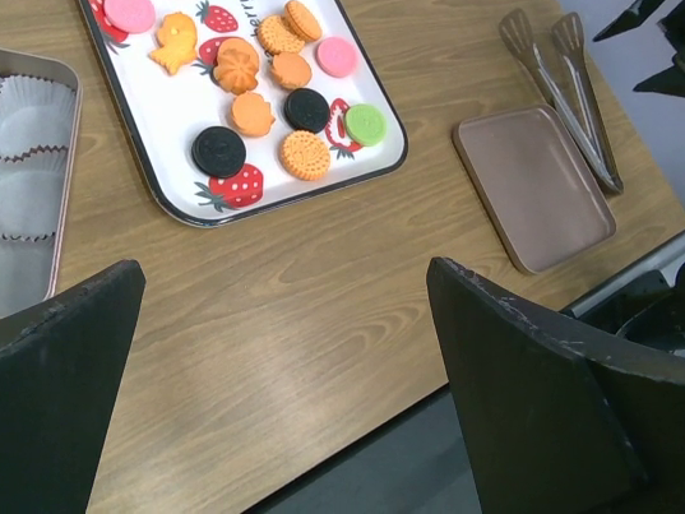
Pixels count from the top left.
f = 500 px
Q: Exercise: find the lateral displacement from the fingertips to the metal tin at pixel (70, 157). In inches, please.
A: Roughly 6 in left for the metal tin at pixel (70, 157).
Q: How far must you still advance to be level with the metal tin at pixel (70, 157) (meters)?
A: The metal tin at pixel (70, 157) is 0.16 m ahead.
